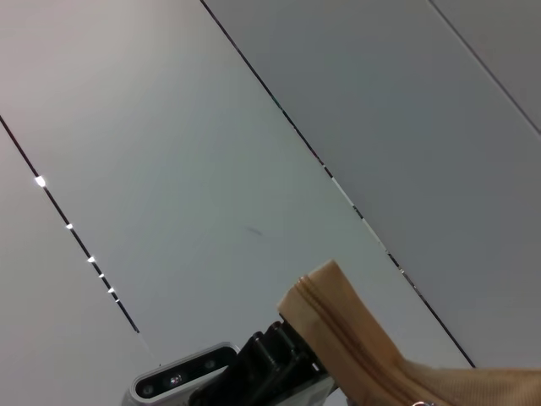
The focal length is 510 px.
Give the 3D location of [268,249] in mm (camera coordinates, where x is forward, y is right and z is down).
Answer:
(831, -13, 74)

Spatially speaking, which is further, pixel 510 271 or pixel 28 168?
pixel 28 168

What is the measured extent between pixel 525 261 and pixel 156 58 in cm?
63.8

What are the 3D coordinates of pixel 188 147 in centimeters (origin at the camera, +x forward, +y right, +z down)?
(84.1, -14.5, -9.3)

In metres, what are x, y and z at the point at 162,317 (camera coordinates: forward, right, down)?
(0.783, -0.173, 0.173)

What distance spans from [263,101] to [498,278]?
46.2 centimetres

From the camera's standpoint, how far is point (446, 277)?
0.777 metres

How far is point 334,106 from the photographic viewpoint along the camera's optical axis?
75.5 cm

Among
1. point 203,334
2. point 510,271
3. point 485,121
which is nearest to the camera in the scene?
point 485,121

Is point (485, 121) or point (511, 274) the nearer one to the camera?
point (485, 121)

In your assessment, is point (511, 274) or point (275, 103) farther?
point (275, 103)

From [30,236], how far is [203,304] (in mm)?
277

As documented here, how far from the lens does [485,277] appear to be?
712 millimetres

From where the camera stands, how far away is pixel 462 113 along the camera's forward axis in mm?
584

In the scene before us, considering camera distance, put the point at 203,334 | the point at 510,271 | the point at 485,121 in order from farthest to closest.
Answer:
the point at 203,334
the point at 510,271
the point at 485,121

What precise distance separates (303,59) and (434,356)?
1.696 ft

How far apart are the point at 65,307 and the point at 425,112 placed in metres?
0.577

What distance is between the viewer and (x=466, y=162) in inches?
24.47

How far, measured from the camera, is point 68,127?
0.815 meters

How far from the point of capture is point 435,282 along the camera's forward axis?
0.805 meters

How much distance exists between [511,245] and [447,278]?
0.495 ft

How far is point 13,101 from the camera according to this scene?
0.808m

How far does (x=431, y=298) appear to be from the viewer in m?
0.834
